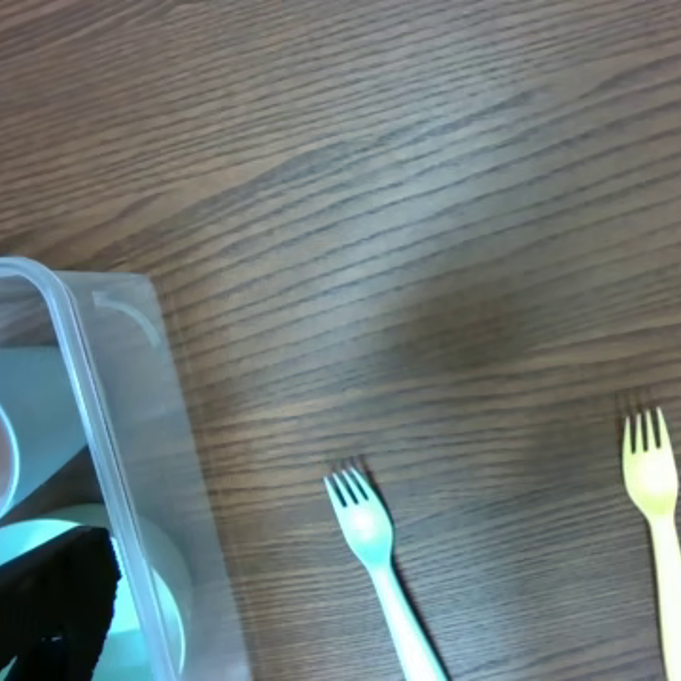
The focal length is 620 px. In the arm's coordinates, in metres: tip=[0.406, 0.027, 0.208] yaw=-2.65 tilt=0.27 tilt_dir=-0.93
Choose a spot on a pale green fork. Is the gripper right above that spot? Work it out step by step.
Pale green fork: at (649, 462)
Going straight down, the gripper lands at: (417, 341)
Gap right in the image ≈ 0.115 m
Gap up in the image ≈ -0.058 m
Image right, in the arm's axes = (cos(yaw), sin(yaw)) = (cos(-2.65), sin(-2.65)) = (-0.882, -0.472)
Image up, in the arm's axes = (-sin(yaw), cos(yaw)) = (0.472, -0.882)
Move = gap right × image right + gap up × image up = 0.115 × (-0.882, -0.472) + (-0.058) × (0.472, -0.882) = (-0.129, -0.003) m
New position = tip + move = (0.406, 0.027) + (-0.129, -0.003) = (0.277, 0.024) m
Distance to move = √((-0.129)² + (-0.003)²) = 0.129 m
Lined up (within 0.02 m)? 0.129 ≥ 0.02, so no
